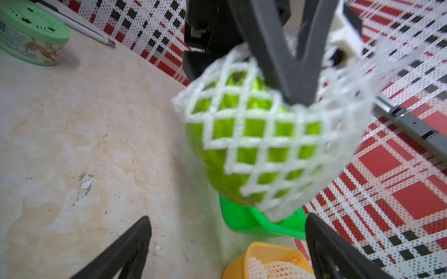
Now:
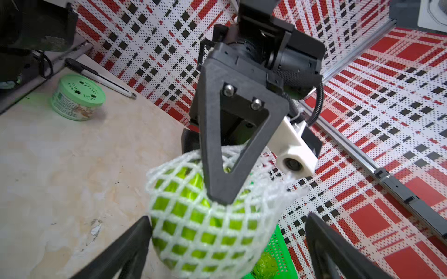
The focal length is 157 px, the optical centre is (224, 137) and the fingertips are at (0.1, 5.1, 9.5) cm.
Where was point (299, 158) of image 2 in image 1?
[344, 43]
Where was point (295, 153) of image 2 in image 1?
[340, 37]
